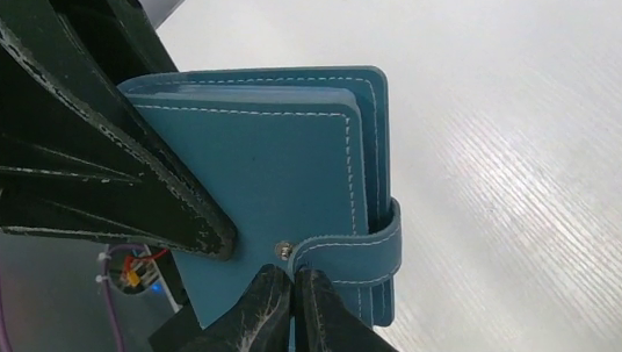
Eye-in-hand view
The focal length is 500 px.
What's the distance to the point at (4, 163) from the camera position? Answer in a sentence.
From the lens, the point at (4, 163) is about 14.2 cm away.
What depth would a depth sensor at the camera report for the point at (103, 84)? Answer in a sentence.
The point at (103, 84) sits 13.4 cm from the camera.
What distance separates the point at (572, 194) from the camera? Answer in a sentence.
The depth of the point at (572, 194) is 39.0 cm.
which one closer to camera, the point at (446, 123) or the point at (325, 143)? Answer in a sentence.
Between the point at (325, 143) and the point at (446, 123), the nearer to the camera turns out to be the point at (325, 143).
